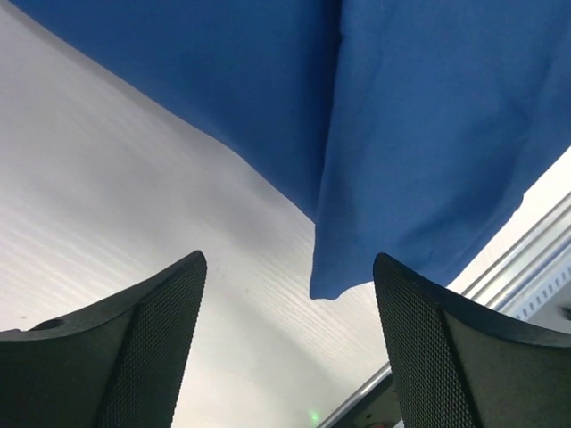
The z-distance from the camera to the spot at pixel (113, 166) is 18 cm.
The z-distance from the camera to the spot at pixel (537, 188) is 33 cm.
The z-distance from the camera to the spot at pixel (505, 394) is 6 cm.
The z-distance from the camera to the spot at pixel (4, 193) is 17 cm.
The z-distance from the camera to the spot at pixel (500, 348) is 6 cm.
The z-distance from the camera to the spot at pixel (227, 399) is 29 cm.
